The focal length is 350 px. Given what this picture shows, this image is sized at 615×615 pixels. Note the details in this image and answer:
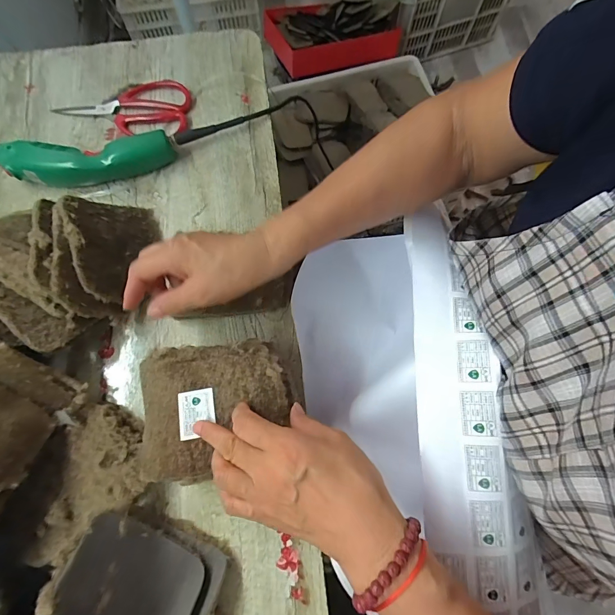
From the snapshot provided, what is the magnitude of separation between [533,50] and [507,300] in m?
0.170

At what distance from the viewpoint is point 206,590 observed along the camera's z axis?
1.036 feet

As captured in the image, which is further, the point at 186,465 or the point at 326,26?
the point at 326,26

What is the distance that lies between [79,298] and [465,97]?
39.1 centimetres

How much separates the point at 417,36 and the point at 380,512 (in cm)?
134.3

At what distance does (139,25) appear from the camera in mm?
1125

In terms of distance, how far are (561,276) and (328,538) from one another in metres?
0.215

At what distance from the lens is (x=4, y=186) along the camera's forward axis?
1.525 feet

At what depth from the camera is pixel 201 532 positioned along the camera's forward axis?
344 millimetres

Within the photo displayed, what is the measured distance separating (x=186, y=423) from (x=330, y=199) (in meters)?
0.232

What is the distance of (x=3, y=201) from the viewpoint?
0.464m

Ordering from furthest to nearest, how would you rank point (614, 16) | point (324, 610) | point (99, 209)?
point (99, 209) > point (324, 610) > point (614, 16)

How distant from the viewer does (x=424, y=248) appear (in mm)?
343

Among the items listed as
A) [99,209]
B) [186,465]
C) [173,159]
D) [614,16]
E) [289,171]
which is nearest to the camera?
[614,16]

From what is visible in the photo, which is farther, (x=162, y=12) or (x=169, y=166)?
(x=162, y=12)

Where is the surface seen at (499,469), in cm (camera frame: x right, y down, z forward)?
(14.3, 12.0, 26.2)

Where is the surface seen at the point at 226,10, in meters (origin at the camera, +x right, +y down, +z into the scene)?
(-0.253, -0.934, 1.108)

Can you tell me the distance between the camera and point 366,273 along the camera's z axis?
1.395ft

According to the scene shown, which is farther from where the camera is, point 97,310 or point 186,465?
point 97,310

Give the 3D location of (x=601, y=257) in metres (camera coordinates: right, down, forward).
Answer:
(0.150, -0.025, 0.180)

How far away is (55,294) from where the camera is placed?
1.092 feet

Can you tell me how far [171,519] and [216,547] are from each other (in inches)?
2.07

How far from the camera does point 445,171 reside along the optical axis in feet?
1.026
